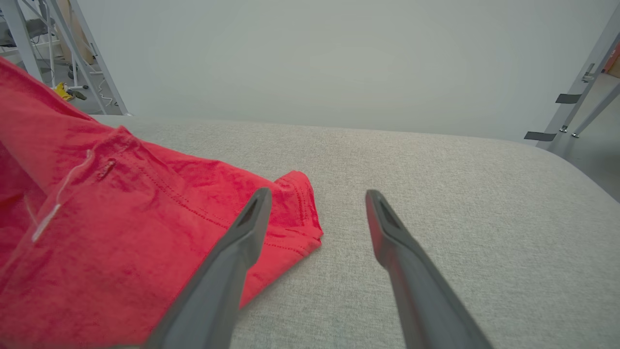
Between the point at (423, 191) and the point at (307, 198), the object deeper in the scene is the point at (423, 191).
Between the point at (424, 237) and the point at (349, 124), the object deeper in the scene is the point at (349, 124).
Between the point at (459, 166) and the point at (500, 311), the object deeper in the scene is the point at (459, 166).
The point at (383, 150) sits 34.1 cm from the camera.
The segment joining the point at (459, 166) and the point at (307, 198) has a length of 21.7 cm.
